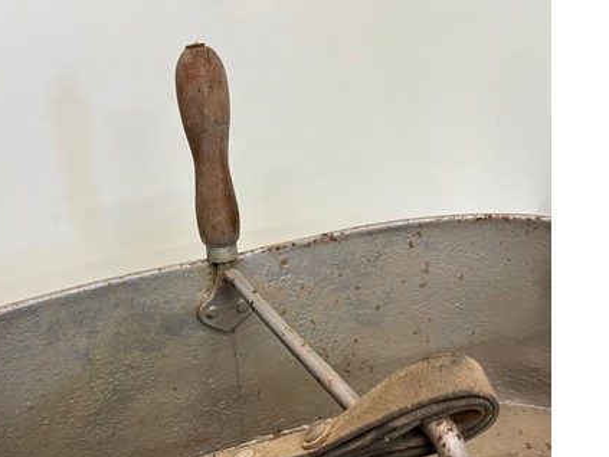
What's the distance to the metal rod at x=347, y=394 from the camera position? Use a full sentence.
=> Relative to the camera, the metal rod at x=347, y=394 sits at a depth of 25 inches.
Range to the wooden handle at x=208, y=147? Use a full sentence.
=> From the lens, the wooden handle at x=208, y=147 is about 29 inches away.
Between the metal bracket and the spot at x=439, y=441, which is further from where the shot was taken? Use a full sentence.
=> Between the spot at x=439, y=441 and the metal bracket, the more distant from the lens is the metal bracket.
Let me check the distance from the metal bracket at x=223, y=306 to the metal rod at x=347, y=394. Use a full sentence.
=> From the metal bracket at x=223, y=306 to the metal rod at x=347, y=394 it is 6 inches.
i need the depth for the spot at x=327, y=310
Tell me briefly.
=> The spot at x=327, y=310 is at a depth of 32 inches.
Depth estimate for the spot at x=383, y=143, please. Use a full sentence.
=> From where the picture was taken, the spot at x=383, y=143 is about 40 inches away.
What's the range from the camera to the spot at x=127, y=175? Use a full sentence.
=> The distance from the camera to the spot at x=127, y=175 is 37 inches.
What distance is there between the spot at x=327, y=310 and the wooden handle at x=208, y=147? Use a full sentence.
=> Measured point to point, the spot at x=327, y=310 and the wooden handle at x=208, y=147 are 6 inches apart.
